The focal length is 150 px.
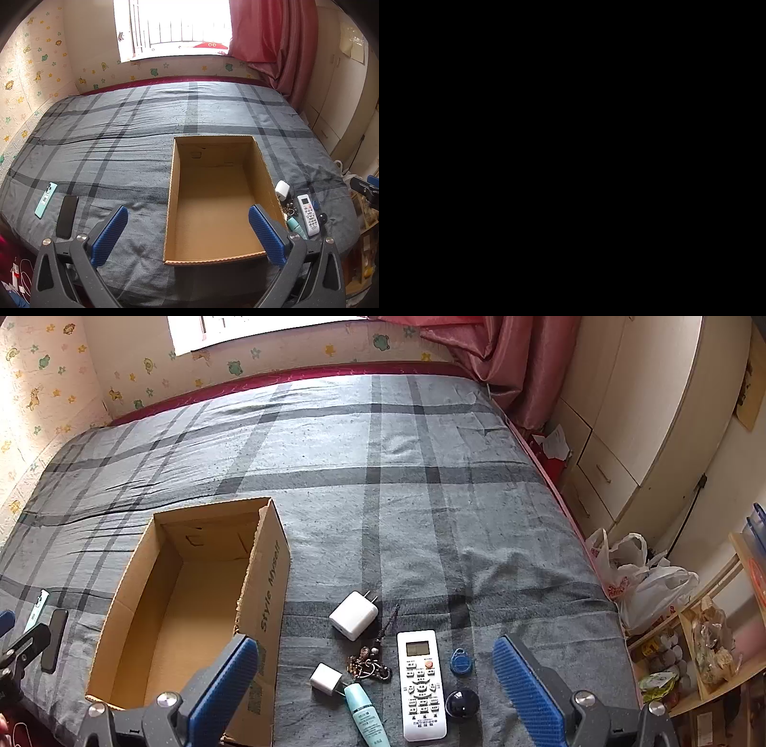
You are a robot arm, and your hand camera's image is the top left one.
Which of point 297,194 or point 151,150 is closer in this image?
point 297,194

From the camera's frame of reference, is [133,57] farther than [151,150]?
Yes

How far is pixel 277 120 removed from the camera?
624 mm

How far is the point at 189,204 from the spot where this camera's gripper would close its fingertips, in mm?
252

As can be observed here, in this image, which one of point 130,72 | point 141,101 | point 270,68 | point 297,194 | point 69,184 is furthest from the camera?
point 130,72

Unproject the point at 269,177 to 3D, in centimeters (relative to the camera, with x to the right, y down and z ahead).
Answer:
(17.7, 2.9, 27.6)

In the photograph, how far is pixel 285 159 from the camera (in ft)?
1.49

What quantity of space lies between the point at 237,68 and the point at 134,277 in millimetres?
1554

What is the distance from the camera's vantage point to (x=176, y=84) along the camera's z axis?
0.89 m

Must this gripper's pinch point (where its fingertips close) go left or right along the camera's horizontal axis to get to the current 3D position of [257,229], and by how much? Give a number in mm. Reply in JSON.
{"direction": "right", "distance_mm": 56}

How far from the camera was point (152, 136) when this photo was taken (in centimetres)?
56.9

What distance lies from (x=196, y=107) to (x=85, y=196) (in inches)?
24.48

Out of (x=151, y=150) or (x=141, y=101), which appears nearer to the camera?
(x=151, y=150)

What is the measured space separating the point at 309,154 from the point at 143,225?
2.212ft

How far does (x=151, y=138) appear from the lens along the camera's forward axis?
22.15 inches

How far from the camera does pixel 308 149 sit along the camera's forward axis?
1.566 feet

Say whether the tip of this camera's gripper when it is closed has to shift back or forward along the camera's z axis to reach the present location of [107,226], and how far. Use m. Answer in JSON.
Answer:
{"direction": "back", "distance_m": 0.050}

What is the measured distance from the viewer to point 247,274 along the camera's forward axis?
9.25 inches

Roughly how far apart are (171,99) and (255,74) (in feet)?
3.20

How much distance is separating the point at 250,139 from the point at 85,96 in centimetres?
125.6

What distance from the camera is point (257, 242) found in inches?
11.40

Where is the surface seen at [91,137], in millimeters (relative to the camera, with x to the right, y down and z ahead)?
(-462, -127, 595)

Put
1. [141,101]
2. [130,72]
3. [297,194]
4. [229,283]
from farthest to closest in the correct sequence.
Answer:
[130,72], [141,101], [297,194], [229,283]

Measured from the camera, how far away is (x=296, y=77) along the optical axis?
0.91 meters

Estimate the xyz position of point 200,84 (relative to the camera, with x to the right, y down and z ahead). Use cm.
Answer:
(8.7, -52.2, 86.6)

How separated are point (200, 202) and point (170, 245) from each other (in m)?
0.16

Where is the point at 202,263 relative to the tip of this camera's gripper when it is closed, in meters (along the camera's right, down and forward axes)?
(0.024, 0.116, 0.053)
